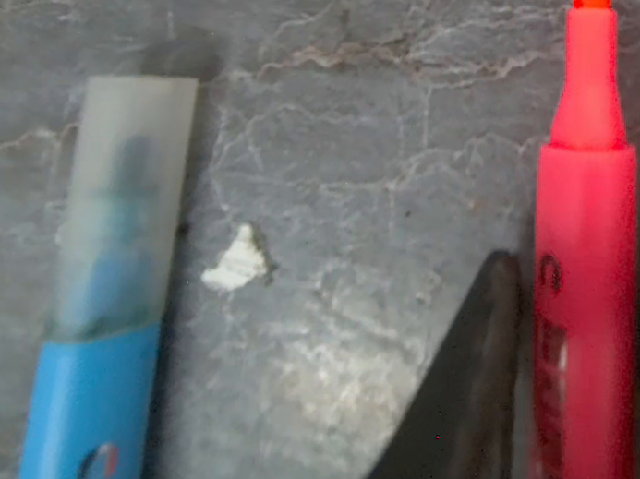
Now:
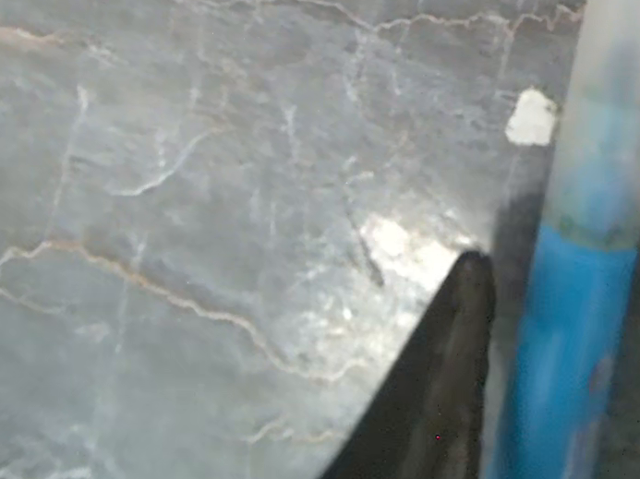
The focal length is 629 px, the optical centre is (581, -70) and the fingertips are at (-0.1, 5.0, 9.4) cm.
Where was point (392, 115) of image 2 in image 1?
out of view
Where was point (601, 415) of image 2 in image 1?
out of view
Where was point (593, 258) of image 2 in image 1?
[66, 355]
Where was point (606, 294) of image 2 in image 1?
[87, 386]
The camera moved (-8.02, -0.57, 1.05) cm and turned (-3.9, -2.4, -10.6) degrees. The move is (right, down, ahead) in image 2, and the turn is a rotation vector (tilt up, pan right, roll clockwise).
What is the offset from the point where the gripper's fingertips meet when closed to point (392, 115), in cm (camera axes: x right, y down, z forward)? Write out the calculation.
Match in image 1: out of view, so can't triangulate
Depth ≈ 10.7 cm
Right of the camera = (x − centre x) × depth ÷ focal length = (392 − 581) × 10.7 ÷ 629 = -3.2 cm
Down from the camera = (y − centre y) × depth ÷ focal length = (115 − (-70)) × 10.7 ÷ 629 = 3.1 cm
From the fingertips = (right, down, depth) − fingertips = (-3.2, 3.1, 10.7) − (-0.1, 5.0, 9.4) = (-3.1, -1.9, 1.3) cm
Would the fingertips close on that exact spot? no
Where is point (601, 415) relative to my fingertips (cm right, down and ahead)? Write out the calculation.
Match in image 1: out of view, so can't triangulate
Depth ≈ 9.1 cm
Right of the camera ≈ 0.3 cm
Down from the camera ≈ 6.6 cm
From the fingertips = (right, down, depth) − fingertips = (0.3, 6.6, 9.1) − (-0.1, 5.0, 9.4) = (0.4, 1.6, -0.3) cm
Would the fingertips close on that exact spot? maybe
